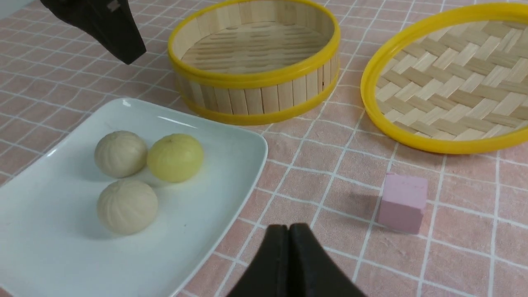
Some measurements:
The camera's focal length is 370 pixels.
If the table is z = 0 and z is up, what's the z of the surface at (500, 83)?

It's 31 mm up.

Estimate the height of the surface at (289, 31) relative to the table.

Its height is 28 mm.

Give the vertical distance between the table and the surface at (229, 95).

It's 42 mm up.

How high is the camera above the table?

The camera is at 283 mm.

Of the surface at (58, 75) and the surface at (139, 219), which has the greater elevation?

It's the surface at (139, 219).

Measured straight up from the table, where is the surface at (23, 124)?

Its height is 0 mm.

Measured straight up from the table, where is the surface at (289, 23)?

Its height is 33 mm.

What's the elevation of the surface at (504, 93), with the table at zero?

It's 30 mm up.

